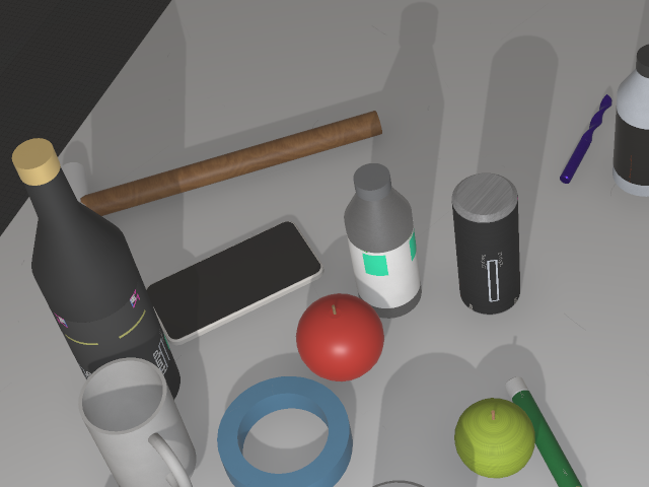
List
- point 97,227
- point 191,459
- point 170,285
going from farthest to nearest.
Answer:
1. point 170,285
2. point 191,459
3. point 97,227

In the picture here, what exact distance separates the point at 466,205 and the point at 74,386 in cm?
38.8

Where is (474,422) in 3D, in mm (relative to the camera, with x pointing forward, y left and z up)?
(972, -116, -139)

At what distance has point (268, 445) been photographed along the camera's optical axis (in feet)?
3.437

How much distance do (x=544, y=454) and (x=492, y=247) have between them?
0.559 ft

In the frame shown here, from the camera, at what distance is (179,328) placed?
1.128 m

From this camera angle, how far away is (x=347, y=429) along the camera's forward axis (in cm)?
101.9

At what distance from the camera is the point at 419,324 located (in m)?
1.106

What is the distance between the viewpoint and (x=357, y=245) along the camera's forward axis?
104.6 cm

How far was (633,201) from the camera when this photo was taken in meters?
1.161

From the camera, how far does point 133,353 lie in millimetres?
1011

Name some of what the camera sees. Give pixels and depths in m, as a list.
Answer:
- mug [128, 406]: 1.035 m

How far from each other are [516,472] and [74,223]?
39.1 centimetres

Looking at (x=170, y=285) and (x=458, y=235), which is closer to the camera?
(x=458, y=235)

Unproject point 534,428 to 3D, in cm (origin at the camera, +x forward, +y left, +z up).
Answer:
(100.7, -16.9, -14.8)

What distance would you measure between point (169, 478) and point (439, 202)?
37.7 cm

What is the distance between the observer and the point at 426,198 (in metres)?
1.198
